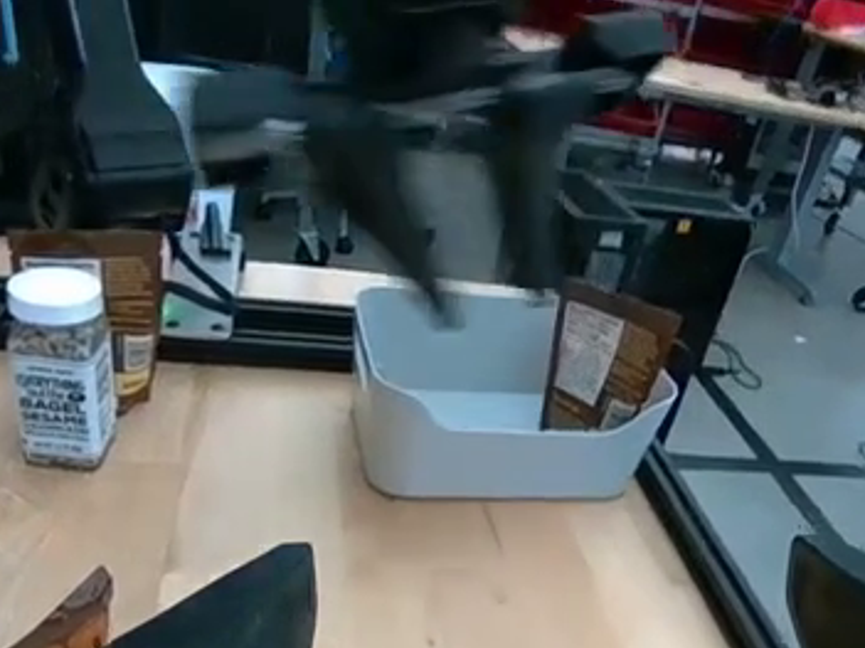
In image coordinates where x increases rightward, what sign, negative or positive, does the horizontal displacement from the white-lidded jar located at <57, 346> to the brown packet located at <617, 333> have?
positive
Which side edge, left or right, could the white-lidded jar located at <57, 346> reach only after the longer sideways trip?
right
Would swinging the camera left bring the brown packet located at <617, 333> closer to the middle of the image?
no
